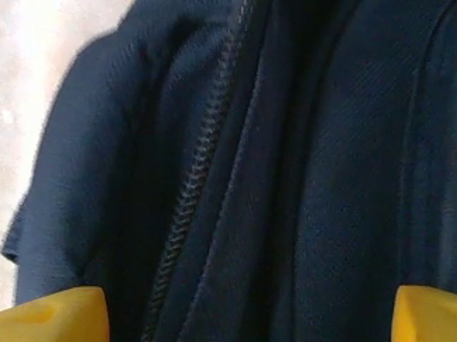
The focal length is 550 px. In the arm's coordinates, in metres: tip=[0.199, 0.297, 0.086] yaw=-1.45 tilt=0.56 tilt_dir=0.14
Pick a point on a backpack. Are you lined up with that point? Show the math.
Backpack: at (408, 65)
Going straight down, the gripper lands at: (252, 309)
Offset right in the image ≈ 0.035 m
Offset up in the image ≈ 0.048 m
Image right, in the arm's axes = (cos(yaw), sin(yaw)) = (cos(-1.45), sin(-1.45)) = (0.121, -0.993)
Image up, in the arm's axes = (-sin(yaw), cos(yaw)) = (0.993, 0.121)
Move = offset right * image right + offset up * image up = 0.035 * (0.121, -0.993) + 0.048 * (0.993, 0.121) = (0.052, -0.029) m
Goal = tip + move = (0.199, 0.297) + (0.052, -0.029) = (0.251, 0.268) m
Distance to move = sqrt(0.052^2 + (-0.029)^2) = 0.060 m
Lined up (within 0.02 m)? 0.060 >= 0.02, so no
